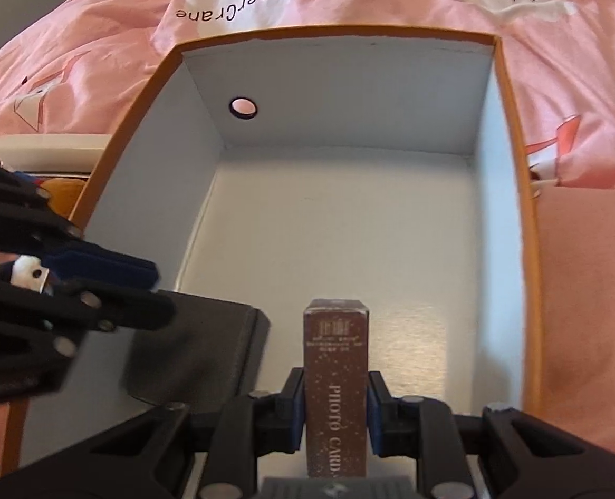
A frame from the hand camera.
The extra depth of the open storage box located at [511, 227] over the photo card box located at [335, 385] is 1.5 in.
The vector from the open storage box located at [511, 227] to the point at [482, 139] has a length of 4.4 in.
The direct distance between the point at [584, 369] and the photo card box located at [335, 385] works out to 5.1 in.
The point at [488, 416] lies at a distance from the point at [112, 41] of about 21.1 in.
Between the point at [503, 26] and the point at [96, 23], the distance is 20.0 in.
